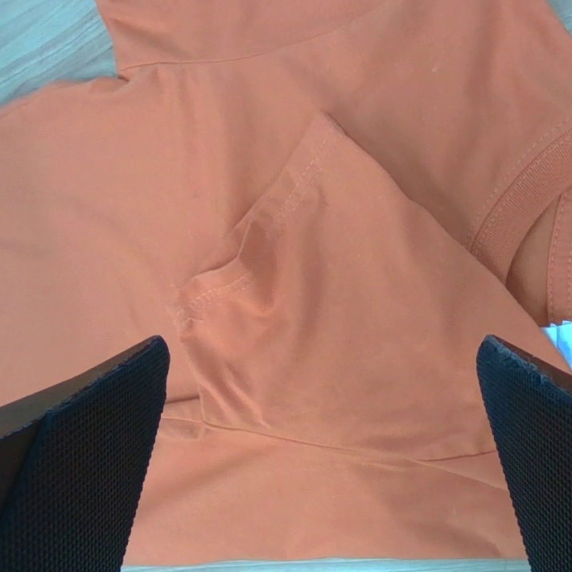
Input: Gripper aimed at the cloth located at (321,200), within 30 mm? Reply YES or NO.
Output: NO
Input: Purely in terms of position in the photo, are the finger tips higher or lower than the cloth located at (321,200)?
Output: Lower
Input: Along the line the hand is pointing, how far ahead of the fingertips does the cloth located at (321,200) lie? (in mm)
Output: Approx. 128 mm
